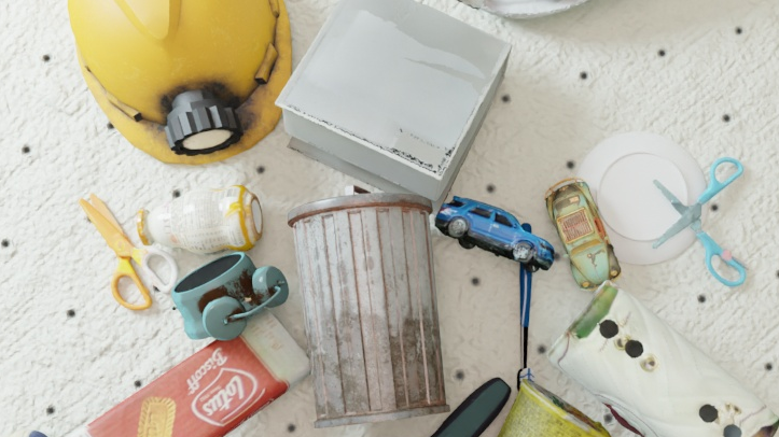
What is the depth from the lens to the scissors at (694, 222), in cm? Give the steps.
Opposite edges: (727, 156), (727, 286)
Physical span across the line of sight ≈ 12.8 cm
Span in the image = 286 − 156 = 130 px
Focal length ≈ 990 px
Distance from the camera = focal length × physical span / span in the image = 990 × 12.8 / 130 = 97.5 cm
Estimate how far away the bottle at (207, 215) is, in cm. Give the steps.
Opposite edges: (137, 226), (262, 216)
Physical span across the line of sight ≈ 11.8 cm
Span in the image = √((262 − 137)² + (226 − 216)²) = 125 px
Distance from the camera = focal length × physical span / span in the image = 990 × 11.8 / 125 = 93.5 cm
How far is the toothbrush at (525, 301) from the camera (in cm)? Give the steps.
Opposite edges: (525, 223), (524, 378)
Physical span across the line of sight ≈ 15.0 cm
Span in the image = √((525 − 524)² + (378 − 223)²) = 155 px
Distance from the camera = focal length × physical span / span in the image = 990 × 15.0 / 155 = 95.8 cm
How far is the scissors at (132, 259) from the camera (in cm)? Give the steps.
Opposite edges: (93, 193), (135, 310)
Physical span across the line of sight ≈ 11.9 cm
Span in the image = √((135 − 93)² + (310 − 193)²) = 124 px
Distance from the camera = focal length × physical span / span in the image = 990 × 11.9 / 124 = 95.0 cm
